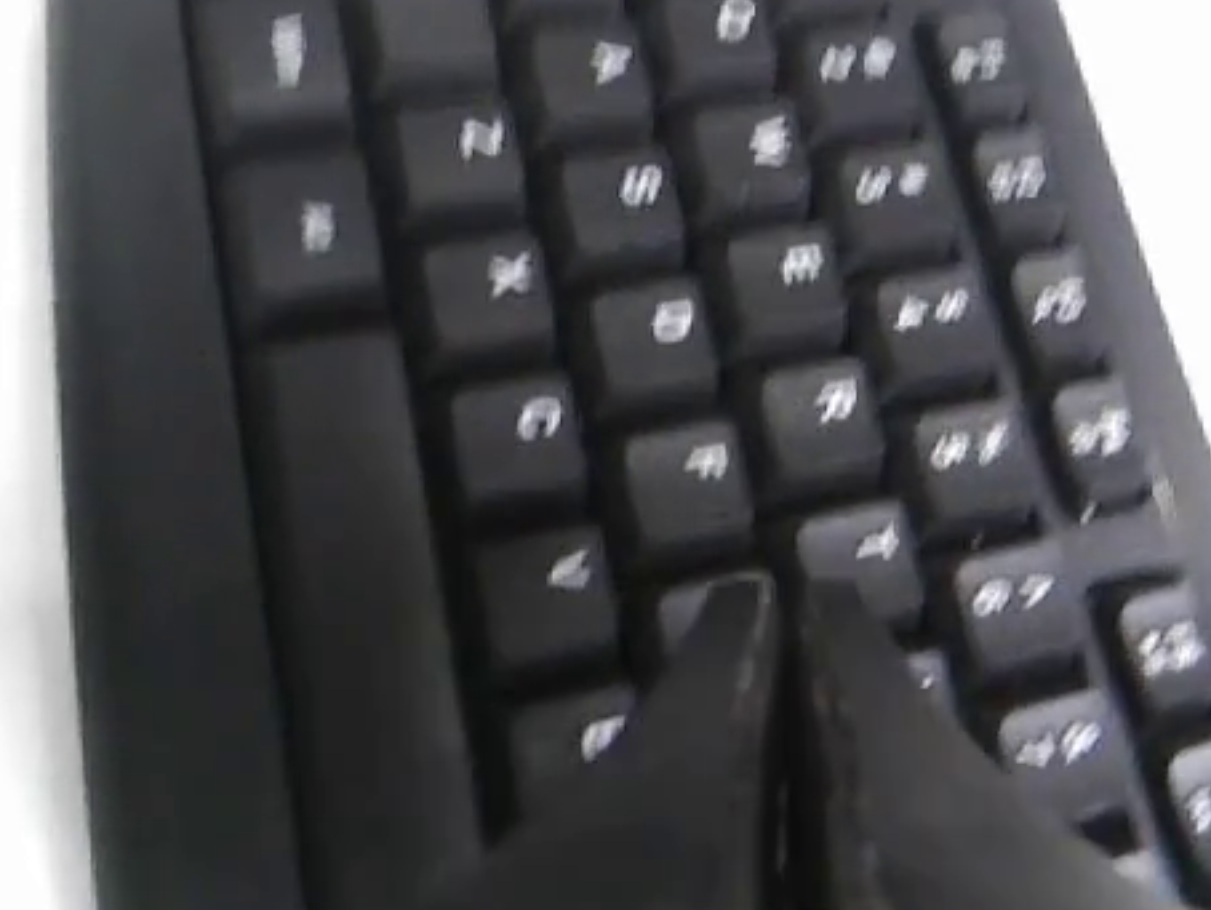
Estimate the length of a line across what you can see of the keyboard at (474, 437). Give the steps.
Real span ≈ 14.5 cm
Opposite edges: (66, 448), (1197, 419)
Apparent span = sqrt((1197 - 66)^2 + (448 - 419)^2) = 1131 px
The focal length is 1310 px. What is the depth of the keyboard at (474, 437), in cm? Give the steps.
Distance from the camera = focal length * real span / apparent span = 1310 * 14.5 / 1131 = 16.8 cm
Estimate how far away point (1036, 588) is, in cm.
16.8
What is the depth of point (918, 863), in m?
0.07
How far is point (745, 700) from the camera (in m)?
0.09
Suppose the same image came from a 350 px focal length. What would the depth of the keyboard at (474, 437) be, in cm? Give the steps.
Distance from the camera = focal length * real span / apparent span = 350 * 14.5 / 1131 = 4.5 cm
